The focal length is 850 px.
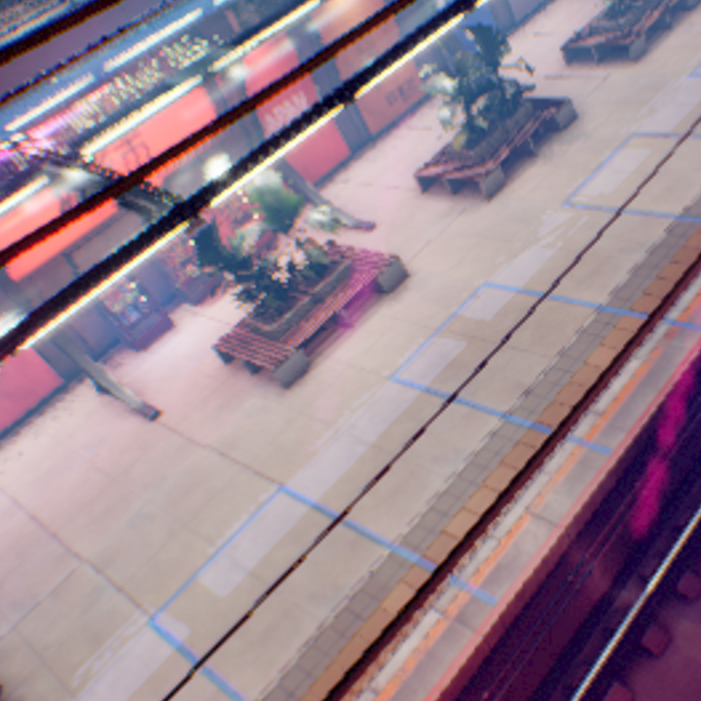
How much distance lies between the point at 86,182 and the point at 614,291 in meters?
9.51

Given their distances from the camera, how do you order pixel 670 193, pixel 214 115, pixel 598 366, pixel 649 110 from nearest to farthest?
pixel 598 366
pixel 670 193
pixel 649 110
pixel 214 115

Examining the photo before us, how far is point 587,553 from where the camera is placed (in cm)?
1257

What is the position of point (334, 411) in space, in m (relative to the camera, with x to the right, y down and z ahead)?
(-0.18, 1.21, 17.42)

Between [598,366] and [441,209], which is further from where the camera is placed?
[441,209]

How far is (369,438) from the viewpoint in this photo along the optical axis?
16.2 m

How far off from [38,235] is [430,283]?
1695 cm

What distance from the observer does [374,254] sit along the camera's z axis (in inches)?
808

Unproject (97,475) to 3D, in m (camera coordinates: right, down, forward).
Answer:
(-5.12, 2.66, 19.84)

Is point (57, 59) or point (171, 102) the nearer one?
point (171, 102)

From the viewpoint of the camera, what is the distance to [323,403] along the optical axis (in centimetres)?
1782

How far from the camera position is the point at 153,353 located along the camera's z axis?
23.2m

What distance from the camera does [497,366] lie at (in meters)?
16.0

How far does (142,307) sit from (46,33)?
20538 millimetres

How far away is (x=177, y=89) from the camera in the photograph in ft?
41.6

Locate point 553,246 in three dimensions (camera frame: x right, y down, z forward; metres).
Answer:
(4.48, -2.30, 18.22)

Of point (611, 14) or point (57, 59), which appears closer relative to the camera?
point (57, 59)

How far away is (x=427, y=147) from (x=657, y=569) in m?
16.3

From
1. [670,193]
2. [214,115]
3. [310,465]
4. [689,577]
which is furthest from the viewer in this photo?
[214,115]

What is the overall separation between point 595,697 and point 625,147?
13542mm

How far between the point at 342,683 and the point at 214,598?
13202 millimetres

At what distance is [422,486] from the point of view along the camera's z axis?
1453 centimetres

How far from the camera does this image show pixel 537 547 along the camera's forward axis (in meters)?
12.3
